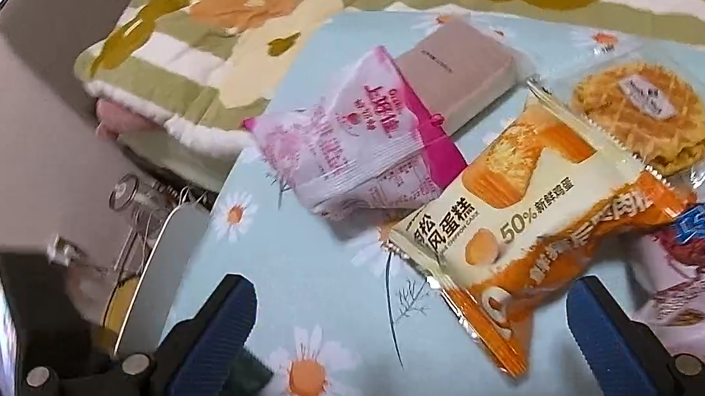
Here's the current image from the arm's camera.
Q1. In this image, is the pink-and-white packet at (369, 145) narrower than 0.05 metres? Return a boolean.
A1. false

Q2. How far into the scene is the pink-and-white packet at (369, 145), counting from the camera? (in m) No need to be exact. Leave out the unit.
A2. 0.20

